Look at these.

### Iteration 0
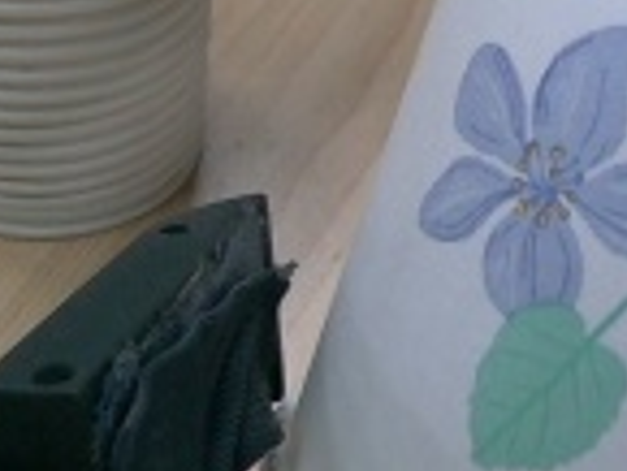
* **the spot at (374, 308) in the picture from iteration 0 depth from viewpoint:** 91 millimeters

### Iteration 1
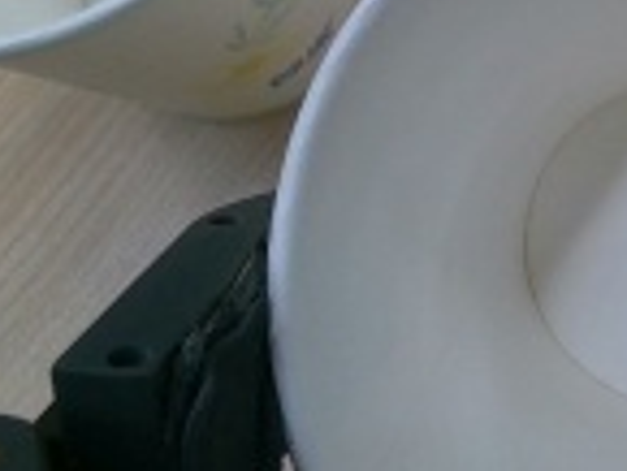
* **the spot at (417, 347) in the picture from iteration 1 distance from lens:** 100 millimeters
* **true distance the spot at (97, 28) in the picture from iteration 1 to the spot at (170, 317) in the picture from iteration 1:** 40 millimeters
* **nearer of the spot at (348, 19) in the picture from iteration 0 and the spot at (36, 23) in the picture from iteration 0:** the spot at (36, 23) in the picture from iteration 0
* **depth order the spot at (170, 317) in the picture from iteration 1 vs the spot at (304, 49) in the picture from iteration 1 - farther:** the spot at (304, 49) in the picture from iteration 1
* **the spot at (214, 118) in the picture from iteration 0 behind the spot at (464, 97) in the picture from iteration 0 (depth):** 173 millimeters
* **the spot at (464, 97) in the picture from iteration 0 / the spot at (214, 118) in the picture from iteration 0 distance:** 178 millimeters
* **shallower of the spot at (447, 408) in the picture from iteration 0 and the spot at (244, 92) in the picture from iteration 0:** the spot at (447, 408) in the picture from iteration 0
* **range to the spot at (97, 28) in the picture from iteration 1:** 104 millimeters
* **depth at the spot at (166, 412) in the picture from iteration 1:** 73 millimeters
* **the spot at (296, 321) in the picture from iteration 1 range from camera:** 85 millimeters
